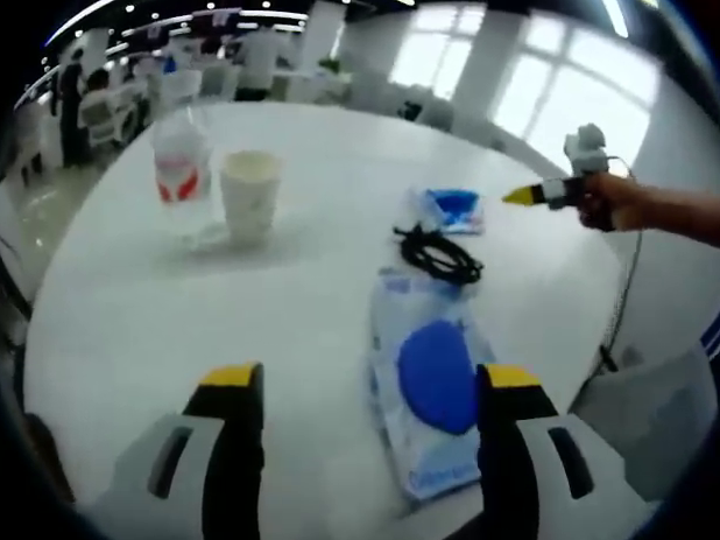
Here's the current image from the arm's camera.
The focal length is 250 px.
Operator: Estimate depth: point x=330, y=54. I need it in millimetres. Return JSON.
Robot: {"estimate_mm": 2715}
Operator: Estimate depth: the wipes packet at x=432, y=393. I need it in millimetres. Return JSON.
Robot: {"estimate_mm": 177}
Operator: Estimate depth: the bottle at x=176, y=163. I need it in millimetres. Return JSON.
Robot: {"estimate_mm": 149}
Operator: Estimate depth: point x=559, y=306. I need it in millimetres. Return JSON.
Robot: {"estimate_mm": 333}
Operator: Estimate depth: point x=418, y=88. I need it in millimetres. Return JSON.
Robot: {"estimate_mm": 2299}
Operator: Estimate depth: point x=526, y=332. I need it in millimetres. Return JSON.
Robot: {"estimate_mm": 265}
